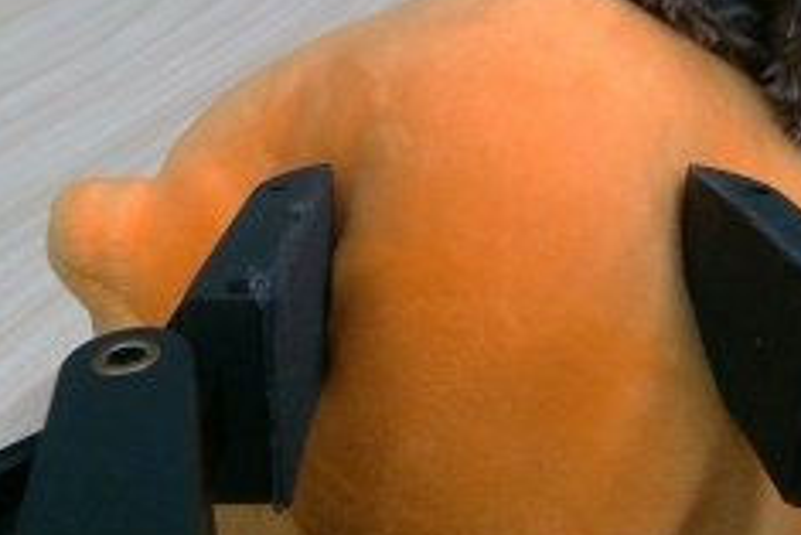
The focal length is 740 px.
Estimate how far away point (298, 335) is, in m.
0.075
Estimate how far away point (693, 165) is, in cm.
9.4
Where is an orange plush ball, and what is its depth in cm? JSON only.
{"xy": [530, 454], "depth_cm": 8.2}
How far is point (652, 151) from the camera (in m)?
0.094
